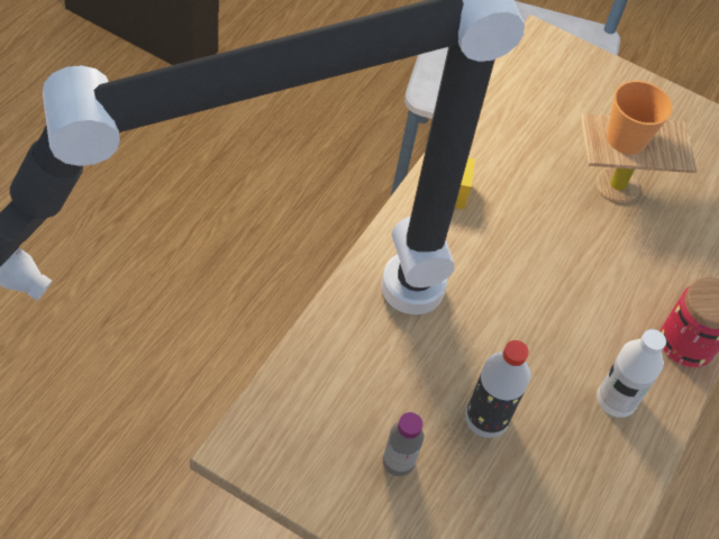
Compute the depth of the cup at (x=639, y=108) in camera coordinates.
About 1.69 m.
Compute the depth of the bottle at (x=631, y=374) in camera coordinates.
About 1.47 m.
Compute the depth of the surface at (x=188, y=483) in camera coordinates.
About 2.38 m.
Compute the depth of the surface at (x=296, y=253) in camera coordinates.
About 2.75 m.
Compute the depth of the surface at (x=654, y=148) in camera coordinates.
About 1.70 m.
